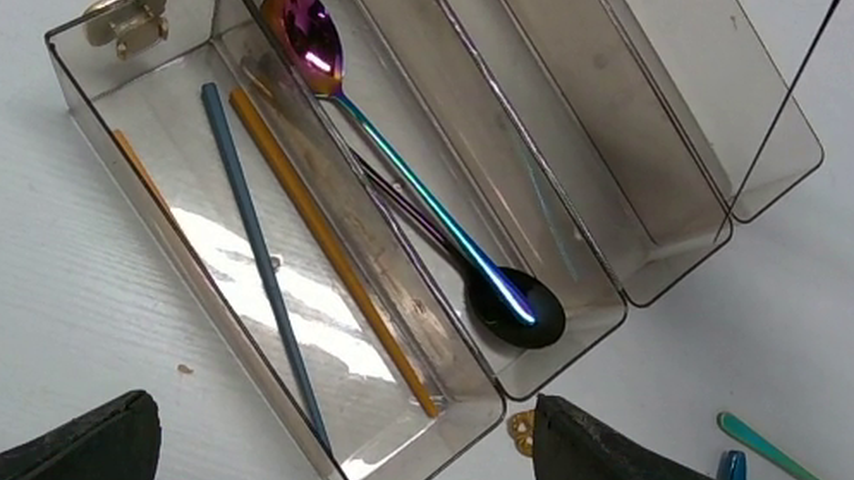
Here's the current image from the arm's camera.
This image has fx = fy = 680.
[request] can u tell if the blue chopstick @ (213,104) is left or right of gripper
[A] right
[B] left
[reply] B
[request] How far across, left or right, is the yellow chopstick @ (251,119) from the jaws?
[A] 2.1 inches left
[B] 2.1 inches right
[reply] A
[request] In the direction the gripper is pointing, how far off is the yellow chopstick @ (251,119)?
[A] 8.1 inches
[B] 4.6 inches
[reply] A
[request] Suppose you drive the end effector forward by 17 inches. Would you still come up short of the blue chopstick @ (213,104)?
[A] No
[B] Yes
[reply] A
